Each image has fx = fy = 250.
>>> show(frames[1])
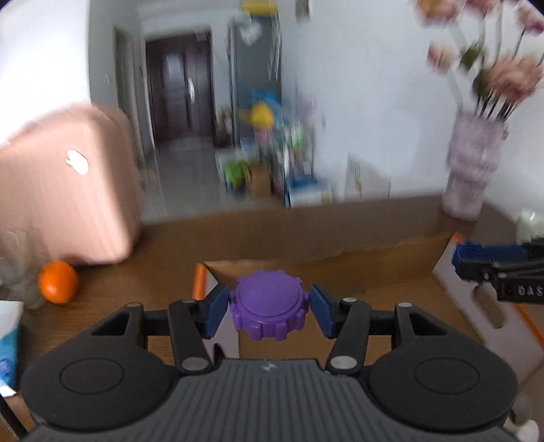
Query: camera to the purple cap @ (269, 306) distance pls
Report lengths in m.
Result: 0.129 m
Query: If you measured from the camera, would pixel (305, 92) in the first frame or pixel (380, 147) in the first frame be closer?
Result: pixel (380, 147) in the first frame
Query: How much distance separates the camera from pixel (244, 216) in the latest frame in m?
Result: 0.463 m
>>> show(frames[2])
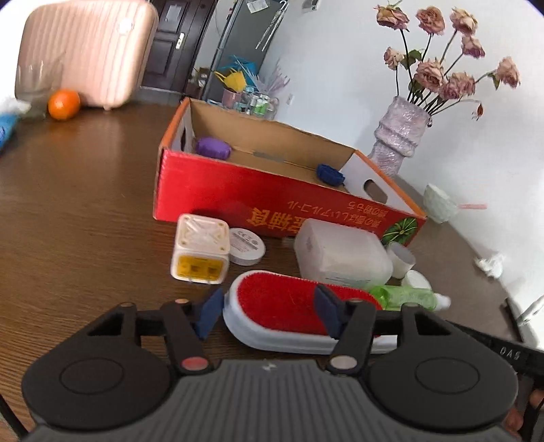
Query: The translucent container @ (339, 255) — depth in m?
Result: 0.208 m
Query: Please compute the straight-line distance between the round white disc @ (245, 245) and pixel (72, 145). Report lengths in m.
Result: 0.275 m
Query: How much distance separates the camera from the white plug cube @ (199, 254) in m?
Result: 0.161 m
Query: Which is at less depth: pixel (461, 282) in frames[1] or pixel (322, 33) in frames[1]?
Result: pixel (461, 282) in frames[1]
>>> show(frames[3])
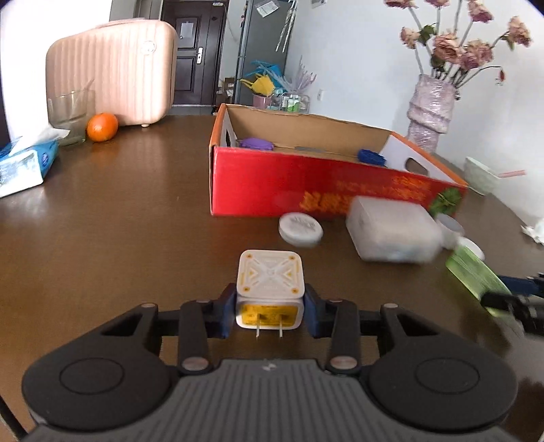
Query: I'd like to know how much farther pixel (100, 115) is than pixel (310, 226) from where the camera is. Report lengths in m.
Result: 0.121 m
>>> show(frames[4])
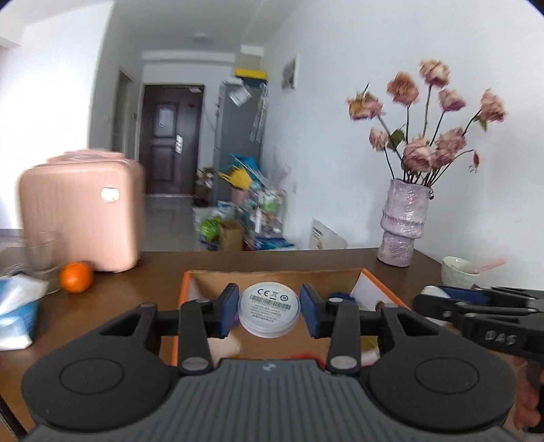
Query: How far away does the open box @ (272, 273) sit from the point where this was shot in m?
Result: 0.416 m
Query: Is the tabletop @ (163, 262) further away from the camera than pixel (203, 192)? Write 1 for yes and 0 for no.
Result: 0
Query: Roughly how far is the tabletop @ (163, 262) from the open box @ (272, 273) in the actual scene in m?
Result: 0.273 m
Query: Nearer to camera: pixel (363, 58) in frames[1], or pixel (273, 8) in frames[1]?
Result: pixel (363, 58) in frames[1]
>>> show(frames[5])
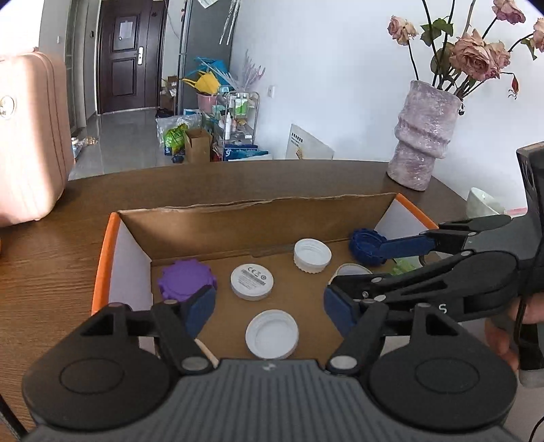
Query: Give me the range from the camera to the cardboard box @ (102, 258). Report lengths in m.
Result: 0.143 m
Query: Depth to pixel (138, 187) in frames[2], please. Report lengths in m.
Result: 0.236 m
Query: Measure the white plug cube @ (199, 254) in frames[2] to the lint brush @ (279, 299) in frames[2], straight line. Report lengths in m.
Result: 0.060 m
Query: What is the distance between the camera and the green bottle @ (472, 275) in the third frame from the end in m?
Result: 0.191 m
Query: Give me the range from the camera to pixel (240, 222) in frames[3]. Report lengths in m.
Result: 0.233 m
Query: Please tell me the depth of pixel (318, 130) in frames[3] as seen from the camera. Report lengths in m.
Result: 0.412 m
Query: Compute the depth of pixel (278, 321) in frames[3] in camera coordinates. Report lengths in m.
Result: 0.128 m
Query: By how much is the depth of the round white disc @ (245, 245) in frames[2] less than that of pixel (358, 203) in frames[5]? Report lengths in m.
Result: 0.064 m
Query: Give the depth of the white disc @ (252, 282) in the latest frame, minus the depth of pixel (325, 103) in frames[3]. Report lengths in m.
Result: -1.418 m
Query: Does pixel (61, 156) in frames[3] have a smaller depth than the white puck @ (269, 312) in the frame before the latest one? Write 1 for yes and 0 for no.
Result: 0
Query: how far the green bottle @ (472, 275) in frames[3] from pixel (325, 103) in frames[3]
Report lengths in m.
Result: 1.740 m
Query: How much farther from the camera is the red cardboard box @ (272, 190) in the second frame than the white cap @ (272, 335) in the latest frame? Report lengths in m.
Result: 0.028 m
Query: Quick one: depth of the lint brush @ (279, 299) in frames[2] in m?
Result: 0.140 m
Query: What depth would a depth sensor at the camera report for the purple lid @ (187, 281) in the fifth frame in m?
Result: 0.205 m
